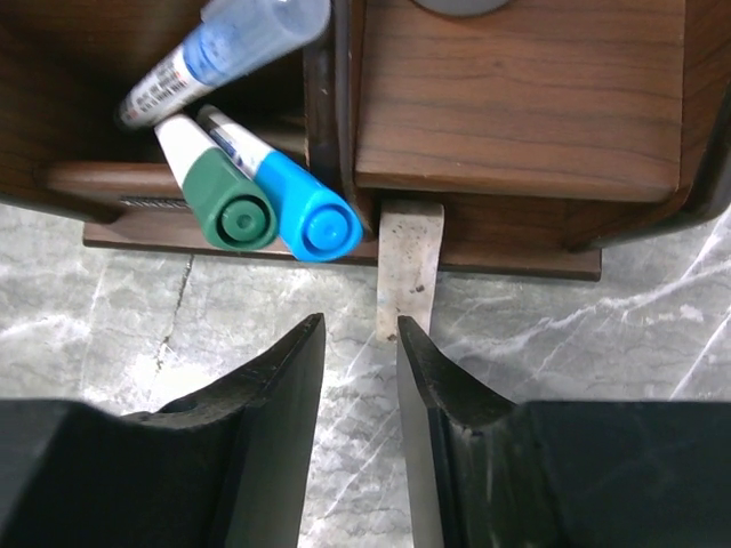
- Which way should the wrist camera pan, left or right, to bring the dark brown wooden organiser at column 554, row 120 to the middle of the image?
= right
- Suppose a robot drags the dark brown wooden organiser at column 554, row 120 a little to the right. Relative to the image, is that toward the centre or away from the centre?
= away from the centre
